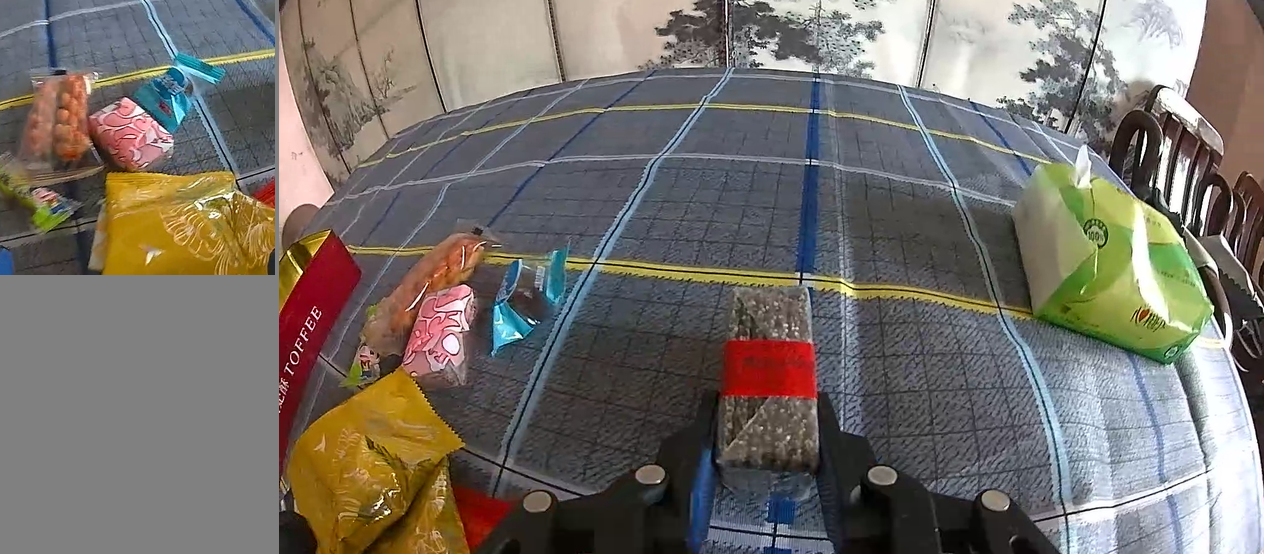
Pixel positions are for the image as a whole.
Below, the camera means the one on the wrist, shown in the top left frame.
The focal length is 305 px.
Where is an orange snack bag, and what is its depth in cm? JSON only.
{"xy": [61, 121], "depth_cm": 19.0}
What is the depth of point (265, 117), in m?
0.217
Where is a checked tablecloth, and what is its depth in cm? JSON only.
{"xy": [92, 21], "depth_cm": 27.8}
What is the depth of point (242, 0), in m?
0.302
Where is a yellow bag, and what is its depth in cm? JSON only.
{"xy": [181, 269], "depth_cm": 12.2}
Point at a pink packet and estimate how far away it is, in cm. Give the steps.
Pixel: (130, 132)
Edges: (109, 156), (150, 115)
Span in pixels = √((150 − 109)² + (156 − 115)²) = 58 px
True span ≈ 3.6 cm
Depth = focal length × true span ÷ span in pixels = 305 × 3.6 ÷ 58 = 18.9 cm
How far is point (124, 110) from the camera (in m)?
0.190
